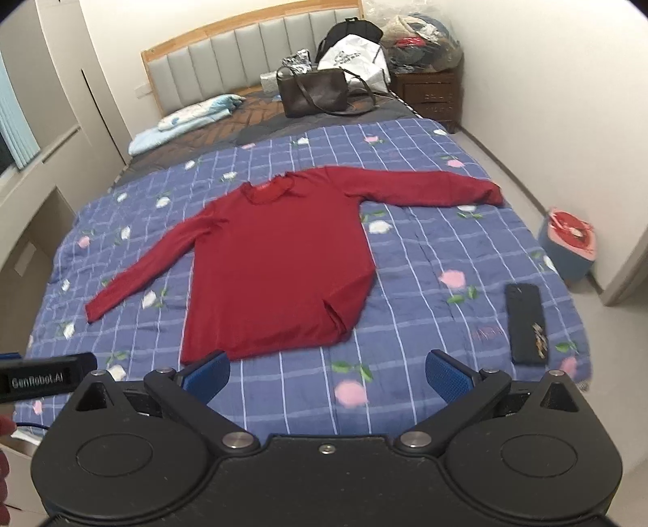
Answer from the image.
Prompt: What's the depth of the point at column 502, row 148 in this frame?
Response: 154.8 cm

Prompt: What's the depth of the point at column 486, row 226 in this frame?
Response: 61.9 cm

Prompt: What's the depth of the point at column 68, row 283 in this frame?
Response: 73.8 cm

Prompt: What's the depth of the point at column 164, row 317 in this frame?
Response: 59.5 cm

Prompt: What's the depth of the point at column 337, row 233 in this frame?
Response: 65.8 cm

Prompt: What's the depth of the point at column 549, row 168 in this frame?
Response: 118.3 cm

